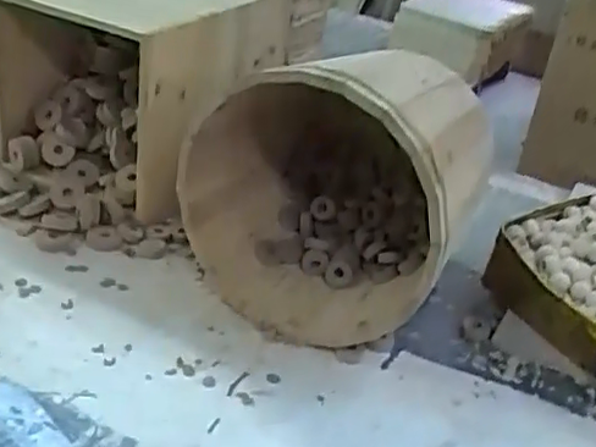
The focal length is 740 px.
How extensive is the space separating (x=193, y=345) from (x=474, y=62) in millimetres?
2084

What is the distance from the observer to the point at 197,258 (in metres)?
0.696

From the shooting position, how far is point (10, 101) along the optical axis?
0.922m

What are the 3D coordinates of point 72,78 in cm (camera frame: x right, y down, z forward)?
(-24.9, -16.0, 81.7)

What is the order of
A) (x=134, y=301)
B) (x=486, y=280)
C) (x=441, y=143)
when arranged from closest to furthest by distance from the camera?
(x=441, y=143)
(x=134, y=301)
(x=486, y=280)

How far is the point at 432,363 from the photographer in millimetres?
621

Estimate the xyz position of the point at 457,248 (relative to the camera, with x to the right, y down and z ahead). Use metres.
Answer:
(0.168, 0.026, 0.784)

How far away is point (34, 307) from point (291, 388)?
0.786ft

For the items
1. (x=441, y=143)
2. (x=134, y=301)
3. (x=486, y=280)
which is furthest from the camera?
(x=486, y=280)

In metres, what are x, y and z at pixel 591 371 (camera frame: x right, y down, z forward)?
(0.241, 0.122, 0.613)

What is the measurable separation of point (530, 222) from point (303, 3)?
1072mm

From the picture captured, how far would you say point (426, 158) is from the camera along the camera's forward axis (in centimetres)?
52.9

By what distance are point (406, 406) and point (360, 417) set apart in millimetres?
42

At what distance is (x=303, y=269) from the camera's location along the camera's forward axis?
69.2 cm

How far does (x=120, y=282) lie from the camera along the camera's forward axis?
678 millimetres

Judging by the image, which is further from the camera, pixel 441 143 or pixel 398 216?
pixel 398 216

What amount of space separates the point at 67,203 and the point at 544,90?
1.616 m

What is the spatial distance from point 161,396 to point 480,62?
2.155 metres

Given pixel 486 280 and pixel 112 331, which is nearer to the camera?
pixel 112 331

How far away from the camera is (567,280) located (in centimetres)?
62.3

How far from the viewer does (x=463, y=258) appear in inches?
30.60

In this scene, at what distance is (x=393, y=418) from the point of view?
0.567m

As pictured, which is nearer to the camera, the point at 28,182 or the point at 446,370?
the point at 446,370
